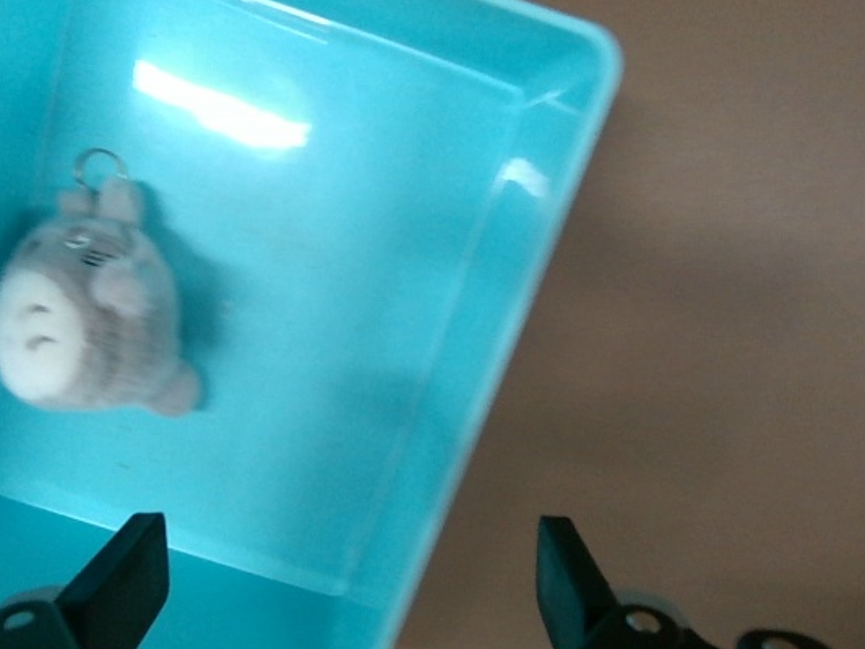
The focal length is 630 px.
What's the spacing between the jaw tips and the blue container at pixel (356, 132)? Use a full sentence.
The gap between the jaw tips and the blue container is about 205 millimetres.
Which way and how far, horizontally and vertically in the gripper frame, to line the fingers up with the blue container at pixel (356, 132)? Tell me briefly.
Shift 7 millimetres left and 137 millimetres up.
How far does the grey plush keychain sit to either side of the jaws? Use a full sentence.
The left-right offset of the grey plush keychain with respect to the end effector is 117 millimetres left.
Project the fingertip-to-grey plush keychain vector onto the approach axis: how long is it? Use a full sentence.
The approach-axis offset between the TCP and the grey plush keychain is 100 millimetres.
